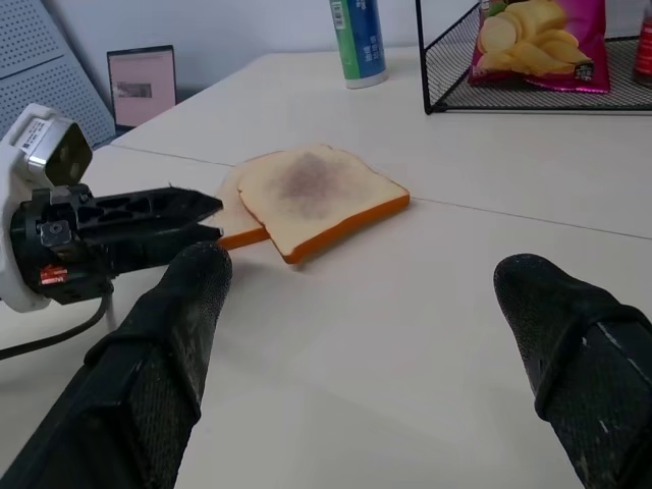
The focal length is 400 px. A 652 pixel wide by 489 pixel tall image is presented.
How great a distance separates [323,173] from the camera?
0.365m

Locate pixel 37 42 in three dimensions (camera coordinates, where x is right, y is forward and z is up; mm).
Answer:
(-893, 1247, 638)

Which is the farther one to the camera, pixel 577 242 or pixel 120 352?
pixel 577 242

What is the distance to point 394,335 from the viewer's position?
224 millimetres

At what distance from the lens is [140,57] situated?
1018mm

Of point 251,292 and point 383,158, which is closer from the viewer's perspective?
point 251,292

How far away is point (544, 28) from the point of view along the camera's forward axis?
1.177 feet

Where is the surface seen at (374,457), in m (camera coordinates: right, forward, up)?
(0.023, 0.175, -0.093)

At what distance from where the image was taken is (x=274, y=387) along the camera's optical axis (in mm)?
214

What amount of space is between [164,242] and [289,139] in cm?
26.6

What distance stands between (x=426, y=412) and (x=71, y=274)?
0.203 metres

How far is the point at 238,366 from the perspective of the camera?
232 millimetres

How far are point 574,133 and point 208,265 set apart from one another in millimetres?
357

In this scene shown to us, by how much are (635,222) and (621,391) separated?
0.790ft

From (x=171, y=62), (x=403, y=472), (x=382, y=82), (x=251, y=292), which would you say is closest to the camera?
(x=403, y=472)

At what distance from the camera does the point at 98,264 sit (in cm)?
23.2

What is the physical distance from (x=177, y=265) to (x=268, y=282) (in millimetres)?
200

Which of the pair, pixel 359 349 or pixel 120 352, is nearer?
pixel 120 352

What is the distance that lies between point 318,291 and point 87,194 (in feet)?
0.501

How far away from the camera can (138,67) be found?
3.406 feet

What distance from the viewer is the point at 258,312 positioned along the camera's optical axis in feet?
0.872

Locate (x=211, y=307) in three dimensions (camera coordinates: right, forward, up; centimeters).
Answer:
(-2.5, 9.1, -1.4)

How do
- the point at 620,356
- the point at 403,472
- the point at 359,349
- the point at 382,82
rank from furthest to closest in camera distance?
1. the point at 382,82
2. the point at 359,349
3. the point at 403,472
4. the point at 620,356
